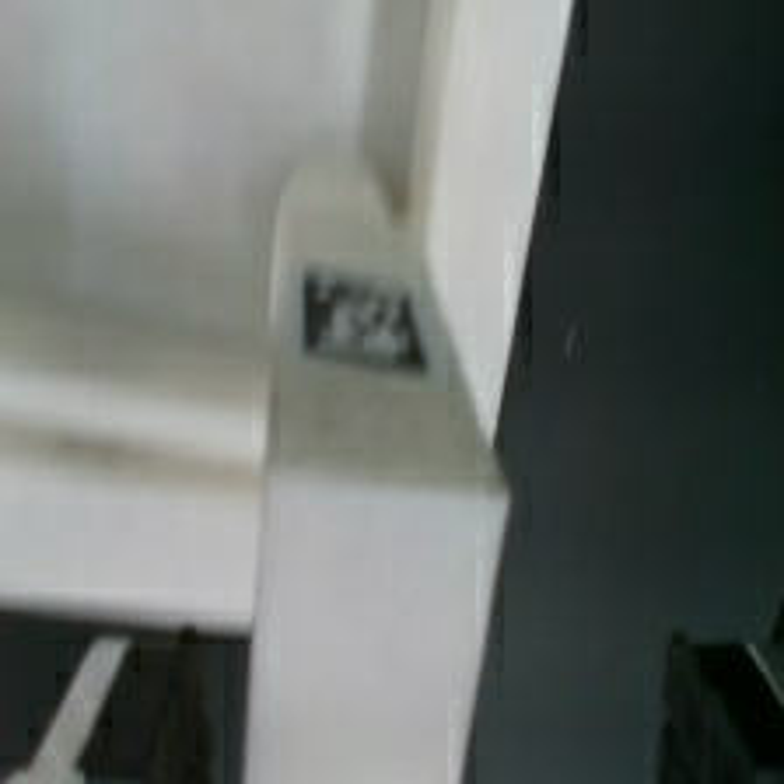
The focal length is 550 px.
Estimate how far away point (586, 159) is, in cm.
16.8
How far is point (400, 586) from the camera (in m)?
0.072
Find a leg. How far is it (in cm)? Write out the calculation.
Pixel: (369, 456)
Endpoints: (268, 470), (502, 483)
Span in pixels = sqrt((502 - 268)^2 + (483 - 470)^2) = 234 px
Physical span: about 3.0 cm
Depth = focal length * physical span / span in pixels = 550 * 3.0 / 234 = 7.1 cm
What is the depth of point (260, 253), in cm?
15.3
